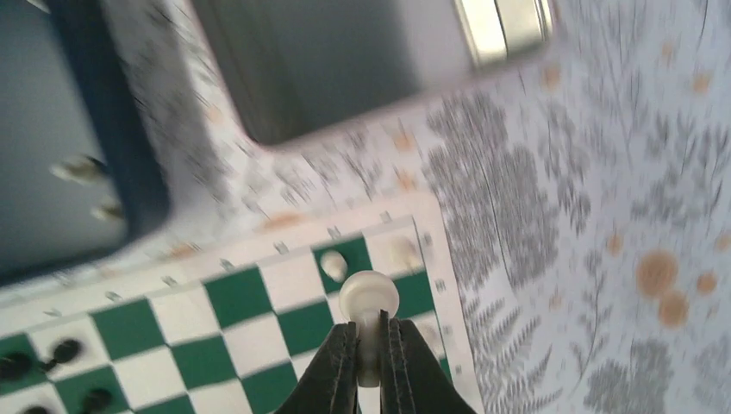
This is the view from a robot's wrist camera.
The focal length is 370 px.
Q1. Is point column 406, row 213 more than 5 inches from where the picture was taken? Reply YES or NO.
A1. YES

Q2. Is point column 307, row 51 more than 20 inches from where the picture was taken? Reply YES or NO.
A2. NO

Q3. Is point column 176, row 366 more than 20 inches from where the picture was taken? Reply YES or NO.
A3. NO

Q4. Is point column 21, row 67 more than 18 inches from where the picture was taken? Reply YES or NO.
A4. NO

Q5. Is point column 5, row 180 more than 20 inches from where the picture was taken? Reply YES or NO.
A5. NO

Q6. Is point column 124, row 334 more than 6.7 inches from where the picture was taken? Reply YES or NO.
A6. YES

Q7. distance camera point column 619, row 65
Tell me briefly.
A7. Roughly 10.7 inches from the viewpoint.

